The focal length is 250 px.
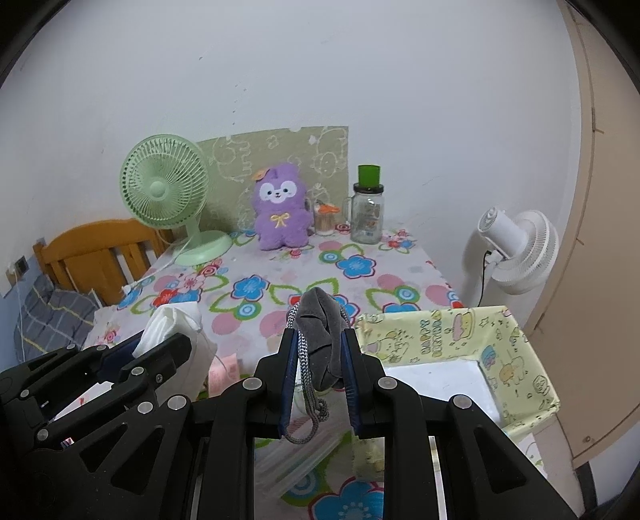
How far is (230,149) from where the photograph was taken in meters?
0.576

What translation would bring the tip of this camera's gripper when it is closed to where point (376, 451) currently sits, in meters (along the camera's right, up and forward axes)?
(0.039, -0.085, 0.004)

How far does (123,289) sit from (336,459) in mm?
565

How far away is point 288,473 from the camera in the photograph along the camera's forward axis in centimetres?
19.0

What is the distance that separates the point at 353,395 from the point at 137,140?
0.837 m

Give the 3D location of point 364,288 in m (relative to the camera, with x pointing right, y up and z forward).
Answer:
(0.085, -0.026, 0.446)

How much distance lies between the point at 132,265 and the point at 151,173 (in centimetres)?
49.3

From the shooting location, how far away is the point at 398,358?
0.891ft

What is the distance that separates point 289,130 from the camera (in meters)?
0.562

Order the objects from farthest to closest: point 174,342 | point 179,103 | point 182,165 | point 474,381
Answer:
point 179,103, point 182,165, point 474,381, point 174,342

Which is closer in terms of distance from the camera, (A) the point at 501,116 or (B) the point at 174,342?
(B) the point at 174,342

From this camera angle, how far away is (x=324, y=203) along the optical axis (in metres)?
0.678

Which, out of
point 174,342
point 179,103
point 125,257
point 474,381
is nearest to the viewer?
point 174,342

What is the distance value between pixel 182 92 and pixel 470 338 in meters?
0.831

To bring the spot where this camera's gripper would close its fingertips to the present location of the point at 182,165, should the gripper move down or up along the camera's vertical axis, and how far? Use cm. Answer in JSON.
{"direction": "up", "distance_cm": 25.0}

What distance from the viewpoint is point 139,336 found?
0.379 feet

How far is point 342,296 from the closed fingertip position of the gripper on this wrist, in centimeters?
30.3

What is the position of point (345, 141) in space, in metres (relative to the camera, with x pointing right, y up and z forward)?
(0.072, 0.351, 0.584)

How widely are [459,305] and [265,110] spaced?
0.632 m

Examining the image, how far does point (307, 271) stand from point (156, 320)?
0.390 meters

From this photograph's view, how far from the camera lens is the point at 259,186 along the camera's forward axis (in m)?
0.577

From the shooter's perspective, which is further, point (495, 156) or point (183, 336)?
point (495, 156)

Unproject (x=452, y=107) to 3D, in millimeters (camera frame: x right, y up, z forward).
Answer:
(389, 483, 512)

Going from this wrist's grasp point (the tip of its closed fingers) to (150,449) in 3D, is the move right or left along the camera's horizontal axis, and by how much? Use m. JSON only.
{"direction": "left", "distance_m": 0.050}

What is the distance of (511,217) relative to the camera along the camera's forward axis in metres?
0.698

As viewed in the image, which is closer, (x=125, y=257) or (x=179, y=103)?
(x=179, y=103)

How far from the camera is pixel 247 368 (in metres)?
0.309
